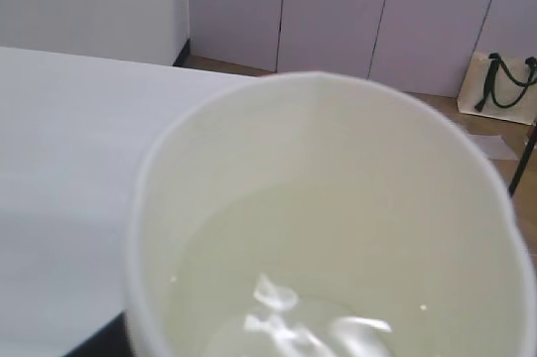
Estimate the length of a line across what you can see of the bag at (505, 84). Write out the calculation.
Physical size ≈ 26.4 cm
Edges: (500, 118), (510, 58)
Size in pixels = √((510 − 500)² + (118 − 58)²) = 61 px
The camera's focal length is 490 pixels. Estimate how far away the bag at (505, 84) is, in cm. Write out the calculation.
Depth = focal length × physical size ÷ size in pixels = 490 × 26.4 ÷ 61 = 212.1 cm
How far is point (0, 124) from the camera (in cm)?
37.2
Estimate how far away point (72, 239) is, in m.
0.287
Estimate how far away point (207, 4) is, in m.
1.976
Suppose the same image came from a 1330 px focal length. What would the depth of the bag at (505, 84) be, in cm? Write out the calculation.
Depth = focal length × physical size ÷ size in pixels = 1330 × 26.4 ÷ 61 = 575.6 cm
